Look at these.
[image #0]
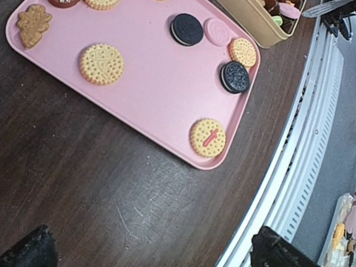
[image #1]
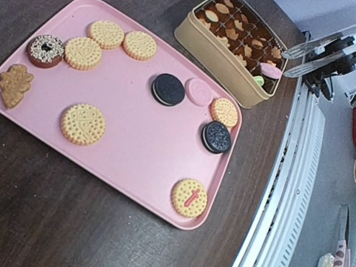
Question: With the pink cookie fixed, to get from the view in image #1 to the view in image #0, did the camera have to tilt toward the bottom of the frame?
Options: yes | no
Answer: yes

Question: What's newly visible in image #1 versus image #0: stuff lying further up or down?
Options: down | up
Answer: up

